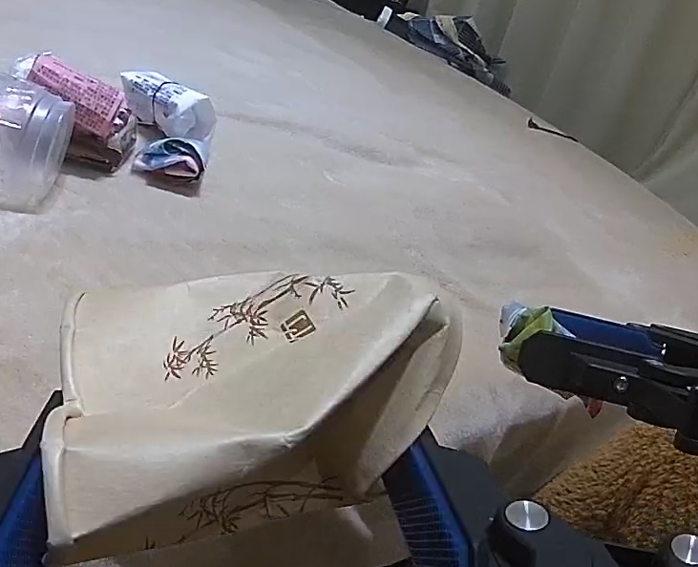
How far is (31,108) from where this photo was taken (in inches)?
10.75

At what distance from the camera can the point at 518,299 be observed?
0.45 m

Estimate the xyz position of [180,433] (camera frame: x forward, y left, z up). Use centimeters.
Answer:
(9.0, 2.6, -2.4)

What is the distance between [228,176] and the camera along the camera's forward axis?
16.43 inches

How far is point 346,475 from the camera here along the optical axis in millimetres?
103

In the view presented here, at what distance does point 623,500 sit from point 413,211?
11.23 inches

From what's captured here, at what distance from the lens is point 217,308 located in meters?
0.12

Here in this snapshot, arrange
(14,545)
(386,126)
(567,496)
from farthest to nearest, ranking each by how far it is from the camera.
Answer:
(386,126)
(567,496)
(14,545)

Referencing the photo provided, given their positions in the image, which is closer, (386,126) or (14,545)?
(14,545)

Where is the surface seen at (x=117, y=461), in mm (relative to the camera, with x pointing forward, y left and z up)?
(83, 34, -28)

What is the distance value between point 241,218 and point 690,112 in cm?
138.0

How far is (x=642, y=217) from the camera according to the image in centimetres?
86.8

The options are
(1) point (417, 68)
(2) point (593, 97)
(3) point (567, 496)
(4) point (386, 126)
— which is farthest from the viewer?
(2) point (593, 97)

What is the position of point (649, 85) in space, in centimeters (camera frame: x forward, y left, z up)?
(145.0, -87.5, 53.2)

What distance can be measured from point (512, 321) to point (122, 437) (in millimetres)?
171

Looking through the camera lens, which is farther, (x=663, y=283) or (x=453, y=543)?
(x=663, y=283)

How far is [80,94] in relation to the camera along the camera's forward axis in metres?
0.32

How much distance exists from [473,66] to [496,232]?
56.39 inches

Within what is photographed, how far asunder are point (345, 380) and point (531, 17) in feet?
6.65

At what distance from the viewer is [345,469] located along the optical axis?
0.339 ft

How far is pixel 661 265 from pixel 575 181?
0.692 ft

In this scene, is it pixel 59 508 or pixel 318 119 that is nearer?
pixel 59 508

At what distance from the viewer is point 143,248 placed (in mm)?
308
